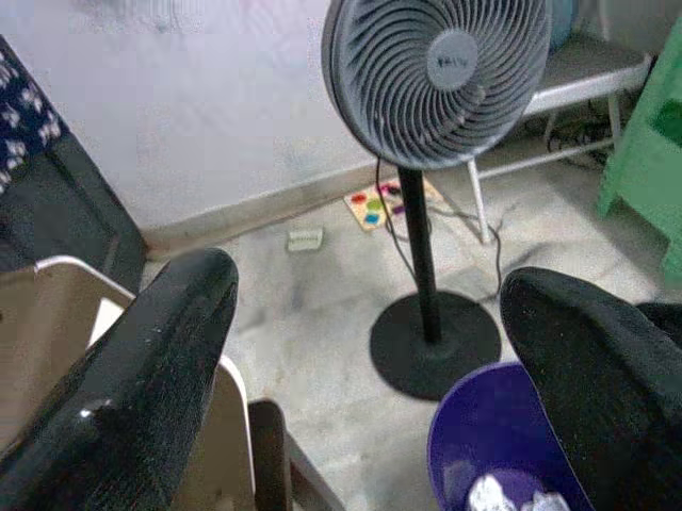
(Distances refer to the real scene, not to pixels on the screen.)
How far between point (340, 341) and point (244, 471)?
0.689m

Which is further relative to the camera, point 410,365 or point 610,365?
point 410,365

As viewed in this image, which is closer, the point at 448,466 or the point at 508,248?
the point at 448,466

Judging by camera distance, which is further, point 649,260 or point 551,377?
point 649,260

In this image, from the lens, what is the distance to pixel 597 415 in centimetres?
7.0

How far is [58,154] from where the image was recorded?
106.9 cm

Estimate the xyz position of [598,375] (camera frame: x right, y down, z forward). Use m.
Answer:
(0.041, 0.019, 0.069)

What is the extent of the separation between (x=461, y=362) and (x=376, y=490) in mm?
302

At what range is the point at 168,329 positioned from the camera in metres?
0.065

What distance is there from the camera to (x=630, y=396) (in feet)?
0.205

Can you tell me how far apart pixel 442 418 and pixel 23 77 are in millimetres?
1001

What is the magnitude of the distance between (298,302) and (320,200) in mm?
405

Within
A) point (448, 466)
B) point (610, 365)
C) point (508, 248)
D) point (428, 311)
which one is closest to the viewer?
point (610, 365)

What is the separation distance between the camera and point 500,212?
121.6 cm

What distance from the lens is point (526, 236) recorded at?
113.6 cm

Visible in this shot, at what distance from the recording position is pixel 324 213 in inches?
53.59

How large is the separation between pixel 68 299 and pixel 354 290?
0.878 meters

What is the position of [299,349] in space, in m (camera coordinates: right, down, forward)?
(-0.105, 0.224, 1.038)

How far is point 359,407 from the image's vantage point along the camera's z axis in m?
0.916

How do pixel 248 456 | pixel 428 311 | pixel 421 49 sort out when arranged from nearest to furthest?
pixel 248 456 → pixel 421 49 → pixel 428 311

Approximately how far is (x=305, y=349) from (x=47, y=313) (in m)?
0.799

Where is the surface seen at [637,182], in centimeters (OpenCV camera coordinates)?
(68.6, -17.2, 100.6)

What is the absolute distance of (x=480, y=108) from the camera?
0.524 meters
